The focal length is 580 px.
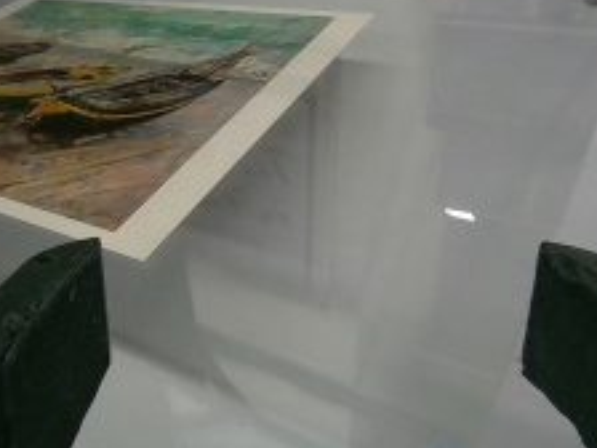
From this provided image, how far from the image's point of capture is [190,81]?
0.184m

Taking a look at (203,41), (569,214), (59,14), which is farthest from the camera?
(59,14)

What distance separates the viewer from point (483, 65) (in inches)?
8.19

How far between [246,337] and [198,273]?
29 millimetres

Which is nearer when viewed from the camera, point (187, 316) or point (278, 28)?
point (187, 316)

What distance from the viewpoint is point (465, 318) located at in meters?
0.156

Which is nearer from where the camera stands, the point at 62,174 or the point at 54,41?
the point at 62,174

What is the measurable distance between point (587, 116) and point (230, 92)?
4.35 inches

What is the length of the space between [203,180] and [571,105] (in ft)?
0.400

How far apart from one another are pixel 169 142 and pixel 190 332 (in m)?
0.056

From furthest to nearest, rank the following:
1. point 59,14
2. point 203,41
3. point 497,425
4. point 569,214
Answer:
point 59,14
point 203,41
point 569,214
point 497,425

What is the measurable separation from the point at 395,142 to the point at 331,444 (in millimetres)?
100

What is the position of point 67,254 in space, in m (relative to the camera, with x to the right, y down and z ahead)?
(-0.036, 0.005, 0.088)

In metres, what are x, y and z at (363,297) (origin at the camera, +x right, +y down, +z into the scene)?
(0.018, 0.021, 0.166)

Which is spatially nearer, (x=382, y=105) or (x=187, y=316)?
(x=187, y=316)

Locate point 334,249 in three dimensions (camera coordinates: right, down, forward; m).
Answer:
(0.011, 0.008, 0.178)

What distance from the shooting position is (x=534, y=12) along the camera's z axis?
0.217 metres

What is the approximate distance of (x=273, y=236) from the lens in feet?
0.611

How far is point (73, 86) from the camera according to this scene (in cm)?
19.2

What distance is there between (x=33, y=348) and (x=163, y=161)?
0.089 meters

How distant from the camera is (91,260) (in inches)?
3.49

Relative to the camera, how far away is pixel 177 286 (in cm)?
18.2

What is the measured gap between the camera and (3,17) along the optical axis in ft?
0.839
